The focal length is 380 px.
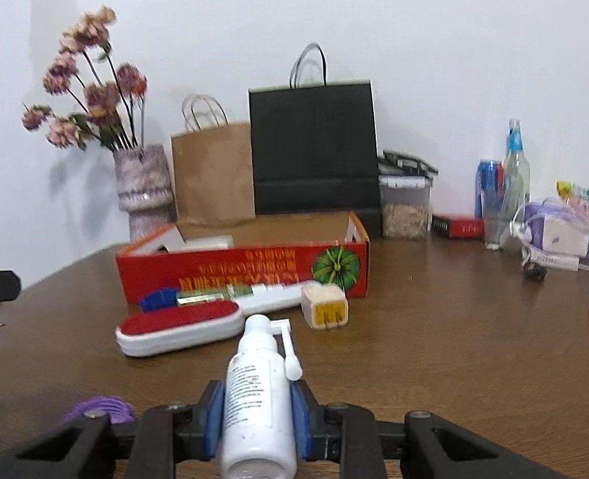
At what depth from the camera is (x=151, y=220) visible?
2.793 ft

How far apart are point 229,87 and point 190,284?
57.6cm

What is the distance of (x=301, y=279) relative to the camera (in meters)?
0.461

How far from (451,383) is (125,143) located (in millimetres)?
815

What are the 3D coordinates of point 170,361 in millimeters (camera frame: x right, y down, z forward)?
(-118, 115, 332)

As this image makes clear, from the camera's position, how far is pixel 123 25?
2.770ft

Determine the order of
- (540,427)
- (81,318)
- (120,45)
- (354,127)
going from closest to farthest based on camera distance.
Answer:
(540,427), (81,318), (354,127), (120,45)

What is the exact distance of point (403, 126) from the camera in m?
0.824

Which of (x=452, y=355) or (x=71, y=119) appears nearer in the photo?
(x=452, y=355)

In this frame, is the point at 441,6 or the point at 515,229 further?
the point at 441,6

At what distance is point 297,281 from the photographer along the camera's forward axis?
462 mm

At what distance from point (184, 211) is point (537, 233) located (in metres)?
0.762

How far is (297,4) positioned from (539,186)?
72.5 centimetres

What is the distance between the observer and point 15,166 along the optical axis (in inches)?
38.76

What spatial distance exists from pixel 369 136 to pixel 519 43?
50.8 cm

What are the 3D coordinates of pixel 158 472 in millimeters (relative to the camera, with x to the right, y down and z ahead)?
(-25, 42, 56)

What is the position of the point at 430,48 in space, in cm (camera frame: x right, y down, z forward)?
(32.5, -45.8, 76.9)

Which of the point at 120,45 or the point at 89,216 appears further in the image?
the point at 89,216

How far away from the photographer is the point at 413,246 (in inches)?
27.60

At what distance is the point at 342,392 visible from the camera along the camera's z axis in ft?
0.906

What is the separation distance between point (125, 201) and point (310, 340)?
0.645 meters

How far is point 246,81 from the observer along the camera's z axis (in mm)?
848

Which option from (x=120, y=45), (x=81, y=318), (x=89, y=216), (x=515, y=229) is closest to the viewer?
(x=81, y=318)
